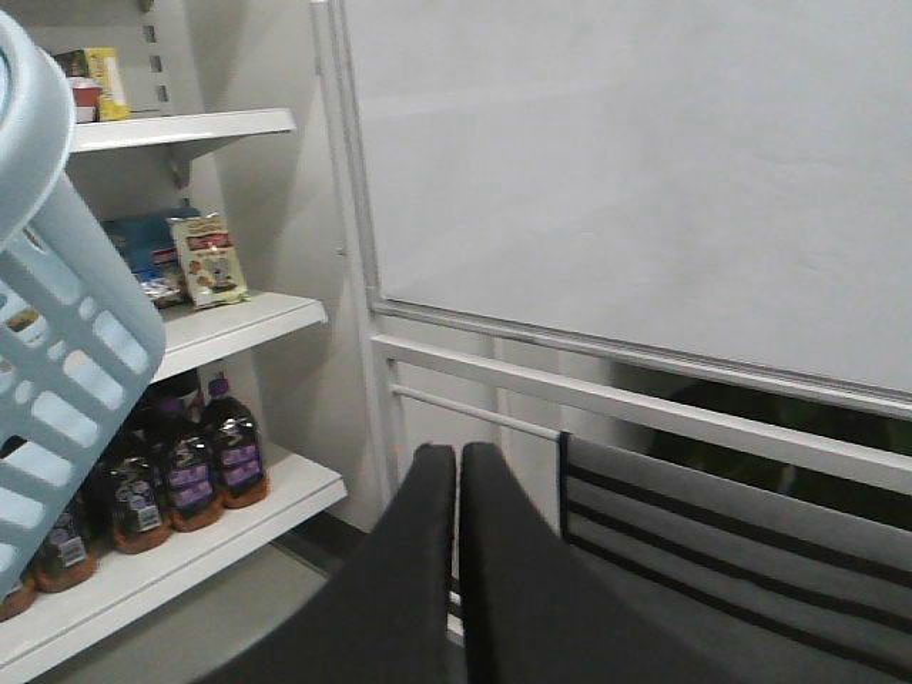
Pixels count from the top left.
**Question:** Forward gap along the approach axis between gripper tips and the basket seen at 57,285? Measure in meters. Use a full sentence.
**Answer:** The axial distance from the jaws to the basket seen at 57,285 is 0.112 metres.

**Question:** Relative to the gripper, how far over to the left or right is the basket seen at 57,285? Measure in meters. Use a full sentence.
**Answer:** Laterally, the basket seen at 57,285 lies away from the gripper tips by 0.124 metres left.

